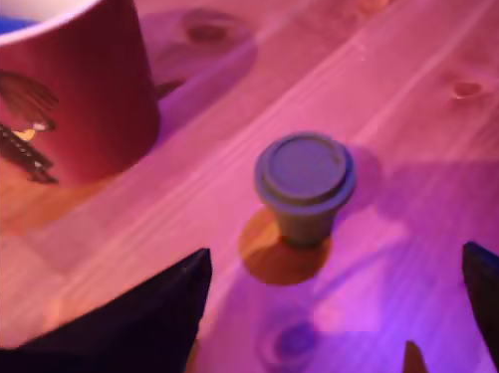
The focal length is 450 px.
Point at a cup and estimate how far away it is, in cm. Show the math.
Position in the image: (306, 173)
Edges: (269, 208), (353, 162)
Span in the image = sqrt((353 - 269)^2 + (208 - 162)^2) = 96 px
Actual span ≈ 3.4 cm
Depth = focal length * actual span / span in the image = 450 * 3.4 / 96 = 15.9 cm
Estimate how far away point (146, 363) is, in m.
0.093
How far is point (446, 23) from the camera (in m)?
0.279
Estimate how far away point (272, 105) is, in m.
0.231
